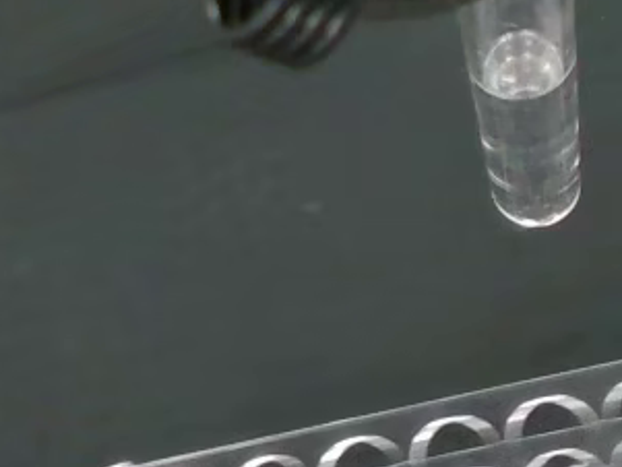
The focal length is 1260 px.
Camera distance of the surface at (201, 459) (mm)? 327 millimetres
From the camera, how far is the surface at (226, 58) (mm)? 487 millimetres
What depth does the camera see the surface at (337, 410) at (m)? 0.400 metres
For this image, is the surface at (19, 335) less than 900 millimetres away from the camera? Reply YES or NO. YES
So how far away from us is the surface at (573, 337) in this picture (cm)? 39.3 centimetres
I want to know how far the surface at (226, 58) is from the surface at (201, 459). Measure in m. 0.204 metres
